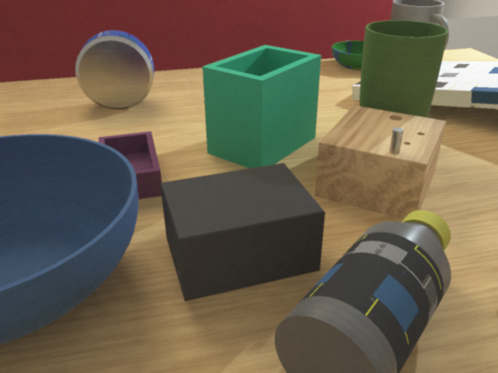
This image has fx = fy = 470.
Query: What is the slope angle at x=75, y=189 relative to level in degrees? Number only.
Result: 50
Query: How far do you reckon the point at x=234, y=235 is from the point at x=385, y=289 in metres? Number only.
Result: 0.091
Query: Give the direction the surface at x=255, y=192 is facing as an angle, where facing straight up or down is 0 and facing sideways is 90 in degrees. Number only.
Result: 0
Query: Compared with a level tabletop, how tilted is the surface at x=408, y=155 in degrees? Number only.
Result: 0
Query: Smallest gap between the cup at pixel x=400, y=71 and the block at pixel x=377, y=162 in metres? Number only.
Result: 0.008
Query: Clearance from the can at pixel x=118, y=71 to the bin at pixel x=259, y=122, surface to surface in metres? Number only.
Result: 0.129
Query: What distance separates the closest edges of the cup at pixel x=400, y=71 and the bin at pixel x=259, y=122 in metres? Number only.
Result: 0.038
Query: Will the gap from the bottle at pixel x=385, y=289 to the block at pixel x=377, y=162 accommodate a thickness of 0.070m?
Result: No.
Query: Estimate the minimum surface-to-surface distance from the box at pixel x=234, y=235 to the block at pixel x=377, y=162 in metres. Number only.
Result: 0.041
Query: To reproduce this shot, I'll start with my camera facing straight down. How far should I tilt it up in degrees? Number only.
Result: 59
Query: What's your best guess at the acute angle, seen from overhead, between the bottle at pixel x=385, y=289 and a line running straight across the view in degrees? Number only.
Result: 52
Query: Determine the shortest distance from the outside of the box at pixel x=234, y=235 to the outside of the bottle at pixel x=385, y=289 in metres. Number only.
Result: 0.021
